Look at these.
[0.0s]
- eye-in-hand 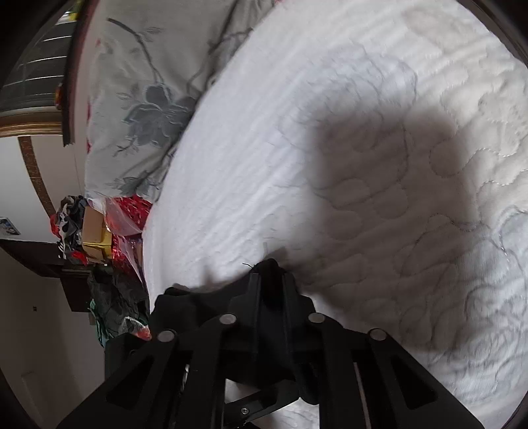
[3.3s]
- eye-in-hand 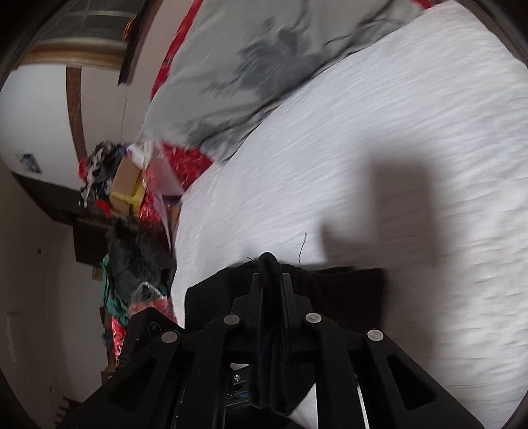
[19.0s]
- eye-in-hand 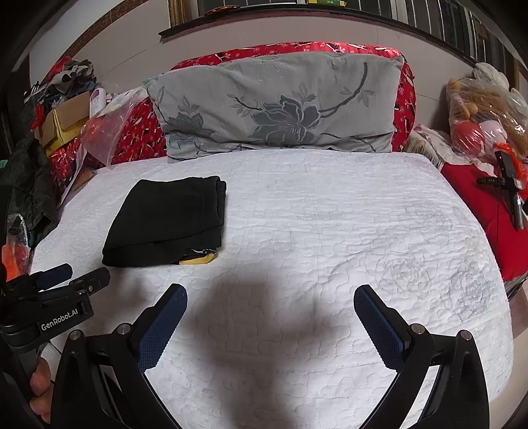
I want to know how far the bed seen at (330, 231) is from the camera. 27.0 cm
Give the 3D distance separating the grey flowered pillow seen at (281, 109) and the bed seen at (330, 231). 30.4 cm
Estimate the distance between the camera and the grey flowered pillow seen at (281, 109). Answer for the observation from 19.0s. 39.9 cm
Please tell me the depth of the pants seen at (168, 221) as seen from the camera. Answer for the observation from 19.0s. 24.2 cm
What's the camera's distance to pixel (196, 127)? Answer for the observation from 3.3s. 40.4 cm
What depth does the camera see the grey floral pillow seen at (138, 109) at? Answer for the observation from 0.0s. 26.9 cm
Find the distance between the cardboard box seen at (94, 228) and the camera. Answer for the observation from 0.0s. 88.3 cm
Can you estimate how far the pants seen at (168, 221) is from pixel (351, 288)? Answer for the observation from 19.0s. 24.0 cm
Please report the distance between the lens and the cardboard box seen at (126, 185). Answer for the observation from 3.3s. 90.3 cm
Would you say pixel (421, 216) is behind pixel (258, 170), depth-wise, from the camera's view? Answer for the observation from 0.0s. no
